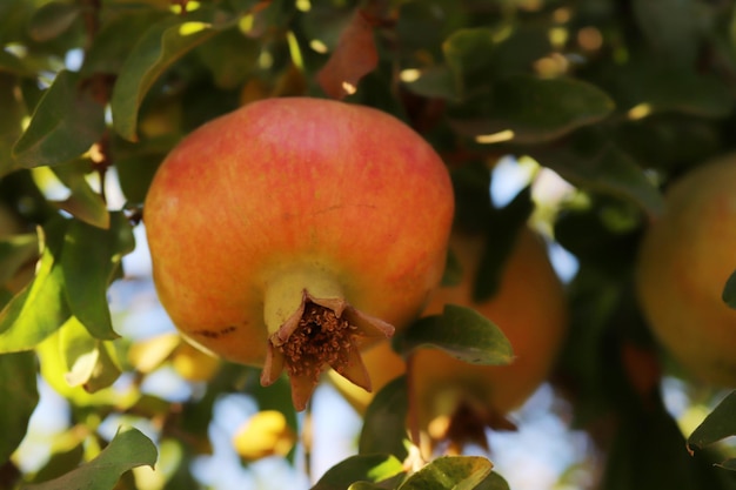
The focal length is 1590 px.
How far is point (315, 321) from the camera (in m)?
0.417
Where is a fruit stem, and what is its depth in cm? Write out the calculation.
Pixel: (314, 331)
Edge pixels: (294, 268), (354, 383)
Apparent size = √((354 - 294)² + (383 - 268)²) = 130 px
Real size ≈ 3.4 cm
Depth = focal length · real size / apparent size = 1590 · 3.4 / 130 = 41.6 cm
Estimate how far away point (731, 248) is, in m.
0.500
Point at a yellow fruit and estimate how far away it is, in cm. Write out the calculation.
Pixel: (470, 382)
Edge pixels: (419, 422), (553, 269)
Apparent size = √((553 - 419)² + (422 - 269)²) = 203 px
Real size ≈ 7.0 cm
Depth = focal length · real size / apparent size = 1590 · 7.0 / 203 = 54.8 cm
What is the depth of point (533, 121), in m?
0.486
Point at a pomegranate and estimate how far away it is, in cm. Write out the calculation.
Pixel: (299, 234)
Edge pixels: (155, 276), (452, 189)
Apparent size = √((452 - 155)² + (276 - 189)²) = 309 px
Real size ≈ 8.2 cm
Depth = focal length · real size / apparent size = 1590 · 8.2 / 309 = 42.2 cm
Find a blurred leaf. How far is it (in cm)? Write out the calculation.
Pixel: (535, 109)
Edge pixels: (450, 120), (611, 100)
Apparent size = √((611 - 450)² + (120 - 100)²) = 162 px
Real size ≈ 5.0 cm
Depth = focal length · real size / apparent size = 1590 · 5.0 / 162 = 49.1 cm
